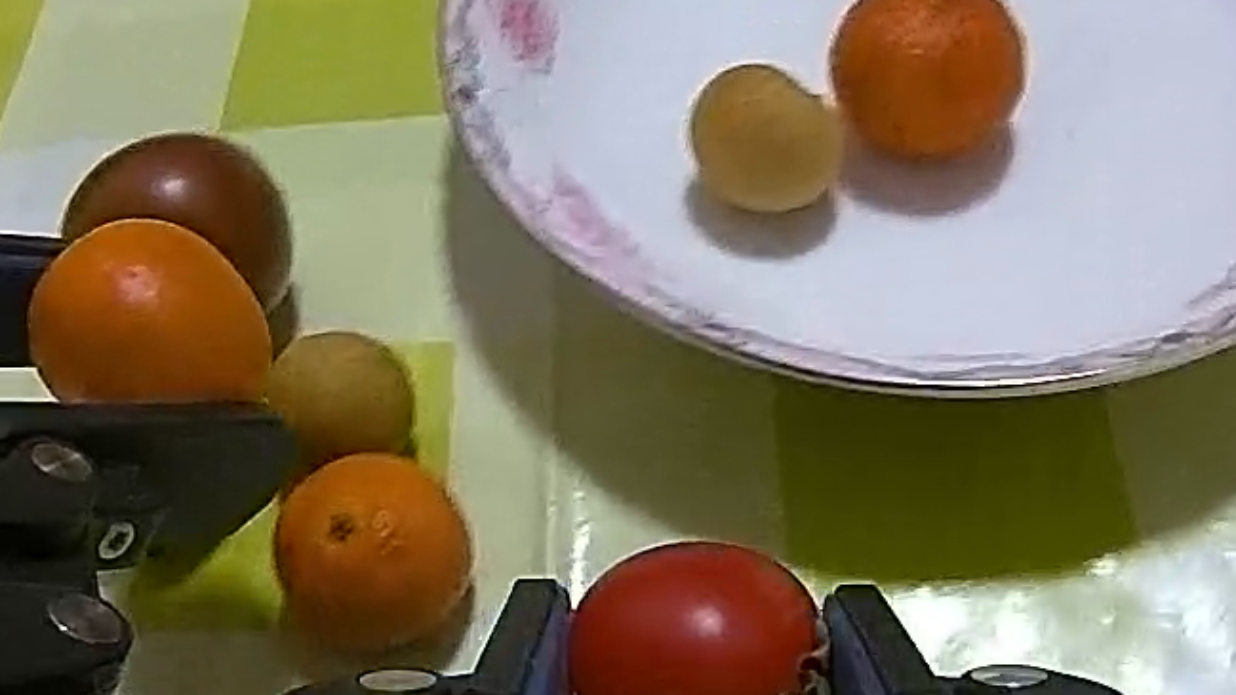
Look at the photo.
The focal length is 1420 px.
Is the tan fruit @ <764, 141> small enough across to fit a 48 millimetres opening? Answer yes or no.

Yes

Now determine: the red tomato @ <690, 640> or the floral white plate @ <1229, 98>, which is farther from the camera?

floral white plate

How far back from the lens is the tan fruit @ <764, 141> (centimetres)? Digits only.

23.9

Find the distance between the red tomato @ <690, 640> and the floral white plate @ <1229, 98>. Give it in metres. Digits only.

0.172

